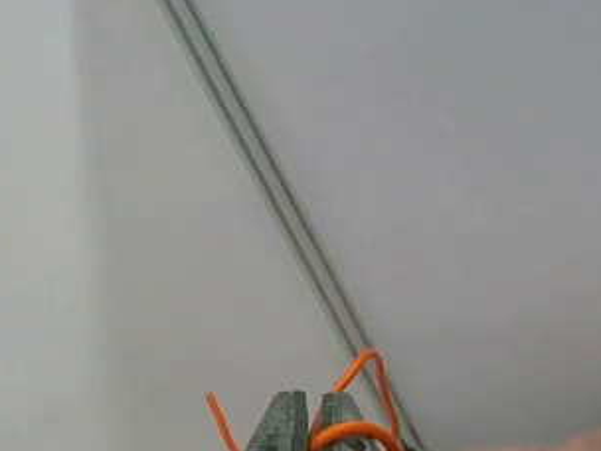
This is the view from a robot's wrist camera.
viewer distance to pixel (362, 252)	1082 millimetres
pixel (528, 22) vs pixel (366, 117) nearer	Pixel (528, 22)
estimated 3D distance, pixel (528, 22) to pixel (558, 305)	332 millimetres
